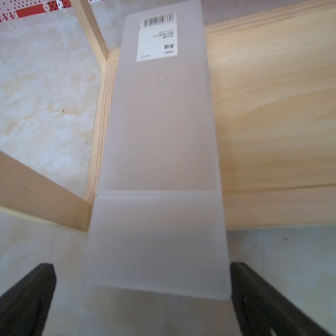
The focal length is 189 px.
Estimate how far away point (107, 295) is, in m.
0.134
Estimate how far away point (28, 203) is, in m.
0.082
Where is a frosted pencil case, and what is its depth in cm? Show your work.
Pixel: (159, 131)
Edges: (102, 161), (217, 149)
Size in the image = √((217 − 102)² + (161 − 149)²) = 116 px
Physical size ≈ 7.0 cm
Distance = focal length × physical size / size in the image = 189 × 7.0 / 116 = 11.4 cm
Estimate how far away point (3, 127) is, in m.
0.236
